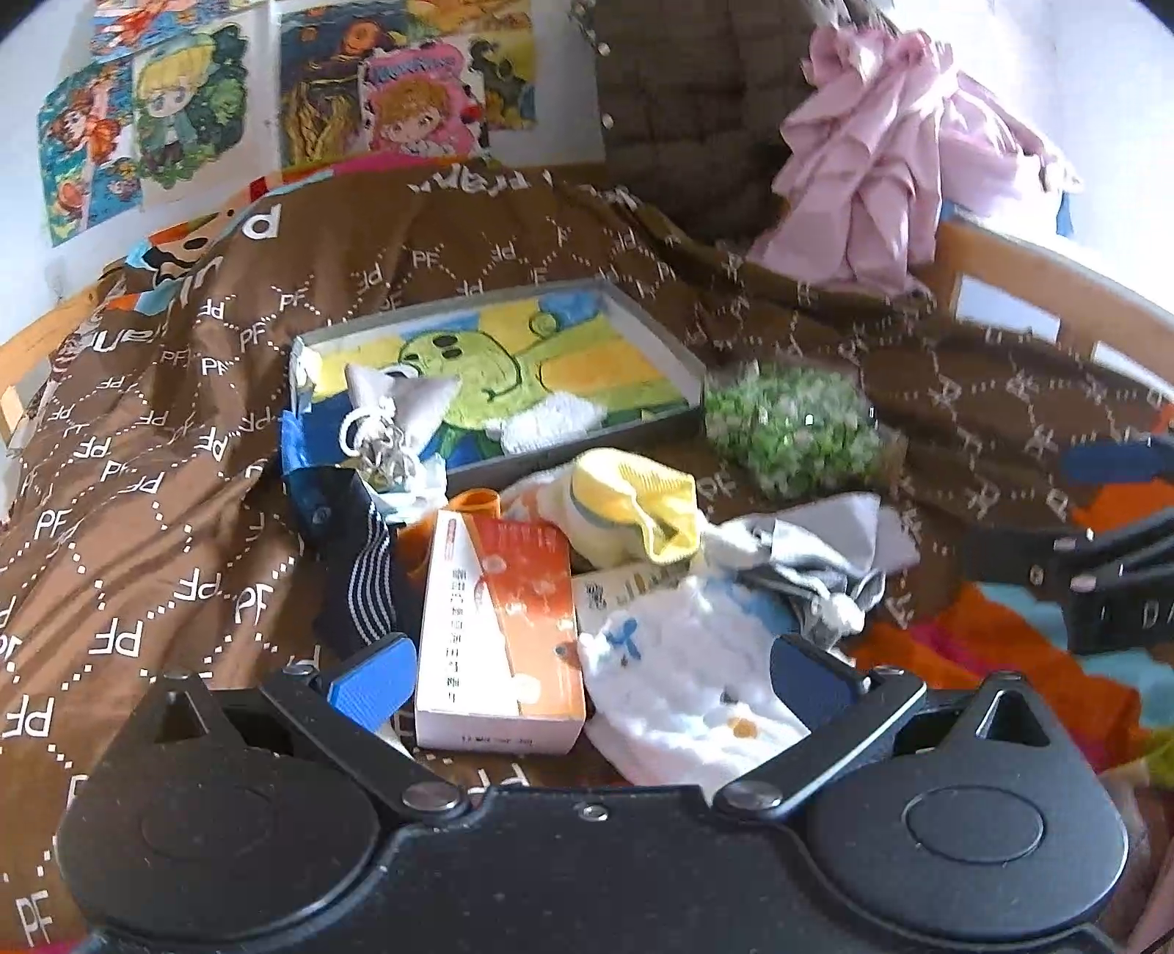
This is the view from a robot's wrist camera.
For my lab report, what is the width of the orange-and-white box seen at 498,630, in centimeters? 7.5 centimeters
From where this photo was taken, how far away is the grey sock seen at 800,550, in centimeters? 26.7 centimeters
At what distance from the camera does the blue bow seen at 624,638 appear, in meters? 0.264 meters
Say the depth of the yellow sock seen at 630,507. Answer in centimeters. 28.0 centimeters
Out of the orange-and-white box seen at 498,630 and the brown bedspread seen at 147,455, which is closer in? the orange-and-white box
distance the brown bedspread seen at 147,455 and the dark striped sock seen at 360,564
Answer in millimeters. 241 millimeters
